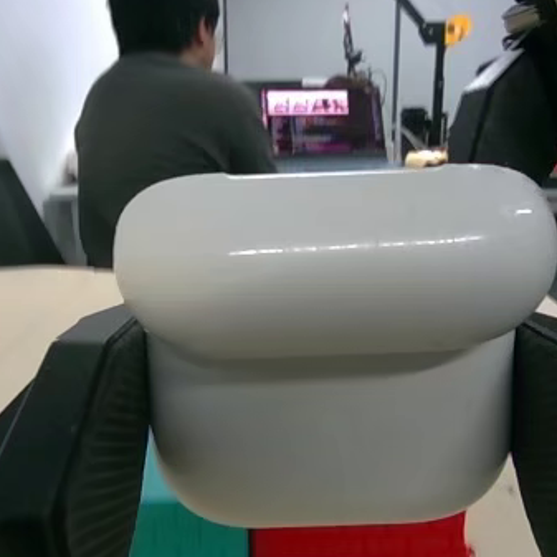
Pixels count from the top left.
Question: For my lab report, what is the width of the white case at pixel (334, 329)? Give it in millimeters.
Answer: 48

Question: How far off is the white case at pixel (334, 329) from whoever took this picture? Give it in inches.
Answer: 3.0

